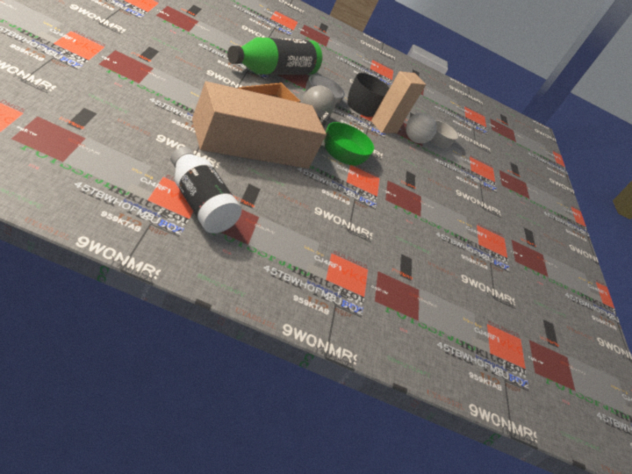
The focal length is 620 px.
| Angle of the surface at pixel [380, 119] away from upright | 0 degrees |
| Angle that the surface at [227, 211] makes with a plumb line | 0 degrees |
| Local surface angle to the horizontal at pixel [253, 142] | 90 degrees |
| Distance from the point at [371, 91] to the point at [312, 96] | 14.1 cm |
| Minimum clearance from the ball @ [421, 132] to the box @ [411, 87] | 0.9 cm |
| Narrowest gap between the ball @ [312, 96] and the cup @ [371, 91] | 8.1 cm |
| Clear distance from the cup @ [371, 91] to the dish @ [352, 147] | 11.1 cm |
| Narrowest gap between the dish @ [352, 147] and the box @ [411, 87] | 10.1 cm |
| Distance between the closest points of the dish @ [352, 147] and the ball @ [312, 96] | 2.6 cm |
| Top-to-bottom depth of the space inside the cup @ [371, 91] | 4.9 cm |
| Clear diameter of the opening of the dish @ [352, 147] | 8.3 cm |
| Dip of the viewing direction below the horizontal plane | 36 degrees |
